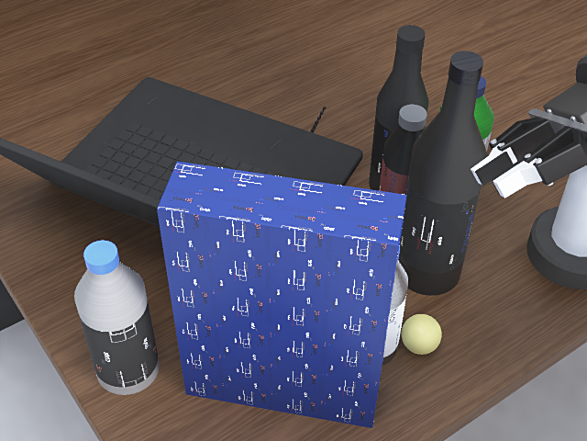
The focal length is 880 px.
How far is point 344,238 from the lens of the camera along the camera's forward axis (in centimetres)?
68.7

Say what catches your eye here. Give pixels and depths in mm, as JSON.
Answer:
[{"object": "bottle", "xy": [444, 185], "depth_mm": 873}, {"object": "box", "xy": [281, 288], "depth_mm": 750}]

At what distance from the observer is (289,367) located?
0.837 metres

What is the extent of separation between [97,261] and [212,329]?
12.2 cm

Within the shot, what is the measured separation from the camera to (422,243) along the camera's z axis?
945 millimetres

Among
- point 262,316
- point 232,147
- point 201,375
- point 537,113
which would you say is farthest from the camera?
point 232,147

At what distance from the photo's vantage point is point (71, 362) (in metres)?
0.939

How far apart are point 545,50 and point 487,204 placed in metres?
0.345

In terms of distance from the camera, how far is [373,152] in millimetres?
1073

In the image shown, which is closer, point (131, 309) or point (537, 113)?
point (537, 113)

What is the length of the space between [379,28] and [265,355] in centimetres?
69.2

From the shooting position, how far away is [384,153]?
0.997 metres

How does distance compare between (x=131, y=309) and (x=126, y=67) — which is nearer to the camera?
(x=131, y=309)

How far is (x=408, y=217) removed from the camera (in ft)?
3.085

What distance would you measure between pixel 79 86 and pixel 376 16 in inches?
18.45

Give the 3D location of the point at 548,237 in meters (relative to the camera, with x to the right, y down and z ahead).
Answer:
(0.295, 0.020, 1.017)

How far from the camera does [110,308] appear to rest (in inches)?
32.01

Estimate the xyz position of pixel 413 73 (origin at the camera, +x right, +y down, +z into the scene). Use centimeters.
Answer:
(13.3, -16.3, 97.6)
